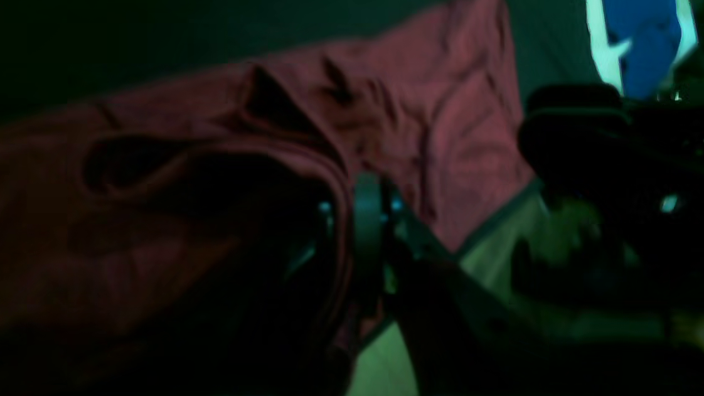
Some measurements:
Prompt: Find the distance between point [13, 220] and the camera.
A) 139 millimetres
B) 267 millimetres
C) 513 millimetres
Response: A

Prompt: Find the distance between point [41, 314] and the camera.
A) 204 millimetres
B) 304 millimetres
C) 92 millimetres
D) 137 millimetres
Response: D

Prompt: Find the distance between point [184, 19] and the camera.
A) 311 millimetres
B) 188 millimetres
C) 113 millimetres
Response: B

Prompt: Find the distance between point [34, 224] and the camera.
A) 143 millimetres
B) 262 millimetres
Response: A

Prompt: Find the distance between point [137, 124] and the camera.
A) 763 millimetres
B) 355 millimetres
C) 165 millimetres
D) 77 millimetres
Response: C

